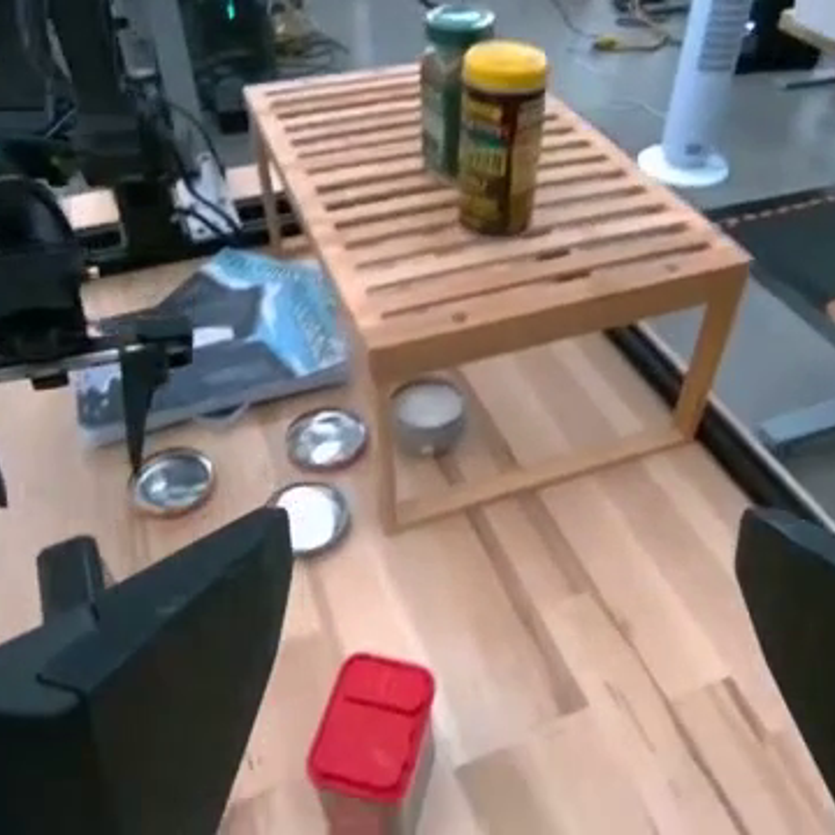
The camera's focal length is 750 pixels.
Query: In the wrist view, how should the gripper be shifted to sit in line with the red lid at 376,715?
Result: Left 4.5 cm and down 19.7 cm
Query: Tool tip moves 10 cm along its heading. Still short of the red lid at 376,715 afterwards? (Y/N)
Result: Y
